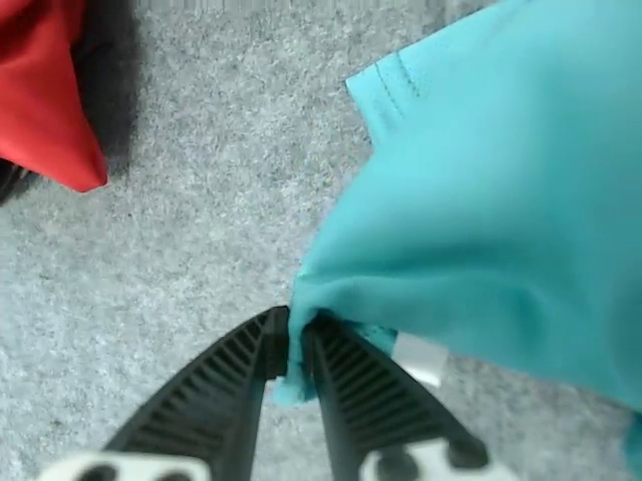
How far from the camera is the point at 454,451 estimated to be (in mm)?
75

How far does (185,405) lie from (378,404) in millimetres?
38

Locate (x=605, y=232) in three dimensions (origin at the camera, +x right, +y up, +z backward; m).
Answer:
(0.072, 0.002, -0.115)

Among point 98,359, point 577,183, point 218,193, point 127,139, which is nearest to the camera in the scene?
point 577,183

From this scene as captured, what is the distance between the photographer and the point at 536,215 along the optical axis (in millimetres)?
120

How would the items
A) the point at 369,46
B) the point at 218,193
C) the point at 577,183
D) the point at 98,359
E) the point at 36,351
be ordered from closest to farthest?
the point at 577,183, the point at 369,46, the point at 218,193, the point at 98,359, the point at 36,351

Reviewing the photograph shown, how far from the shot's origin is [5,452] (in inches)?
10.83

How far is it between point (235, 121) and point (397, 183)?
3.06 inches

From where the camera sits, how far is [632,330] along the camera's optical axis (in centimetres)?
11.5

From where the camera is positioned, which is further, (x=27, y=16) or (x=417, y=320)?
(x=27, y=16)

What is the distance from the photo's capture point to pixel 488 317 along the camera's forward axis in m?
0.13

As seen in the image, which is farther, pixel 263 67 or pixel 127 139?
pixel 127 139

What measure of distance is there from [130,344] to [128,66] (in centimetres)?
12.6

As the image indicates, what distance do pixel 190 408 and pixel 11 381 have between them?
239 mm

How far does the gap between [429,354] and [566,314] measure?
39 mm

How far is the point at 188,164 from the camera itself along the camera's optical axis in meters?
0.19

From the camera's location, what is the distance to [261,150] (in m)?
0.17

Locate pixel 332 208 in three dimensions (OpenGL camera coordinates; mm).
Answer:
(4, 12, -162)

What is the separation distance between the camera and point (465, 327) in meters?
0.13

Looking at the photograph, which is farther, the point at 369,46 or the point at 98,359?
the point at 98,359

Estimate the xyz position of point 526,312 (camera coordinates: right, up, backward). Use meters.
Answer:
(0.057, -0.019, -0.126)

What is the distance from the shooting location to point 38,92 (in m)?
0.16

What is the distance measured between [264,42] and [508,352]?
0.441ft
